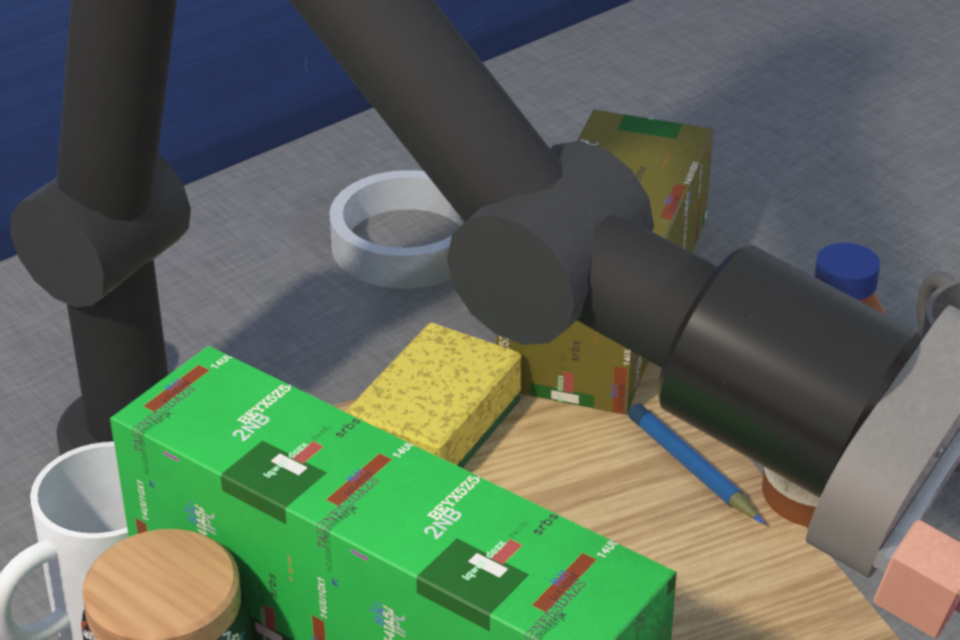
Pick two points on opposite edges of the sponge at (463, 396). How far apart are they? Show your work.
Real size ≈ 6.9 cm
Edge pixels: (391, 362), (505, 417)
Size in pixels = √((505 − 391)² + (417 − 362)²) = 127 px
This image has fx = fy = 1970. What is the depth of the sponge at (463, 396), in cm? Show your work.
Distance = focal length × real size ÷ size in pixels = 1970 × 6.9 ÷ 127 = 107.0 cm
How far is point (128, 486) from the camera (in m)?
0.83
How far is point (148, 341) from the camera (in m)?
0.97
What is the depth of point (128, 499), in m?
0.84
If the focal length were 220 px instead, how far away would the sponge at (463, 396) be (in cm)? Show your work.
Distance = focal length × real size ÷ size in pixels = 220 × 6.9 ÷ 127 = 12.0 cm
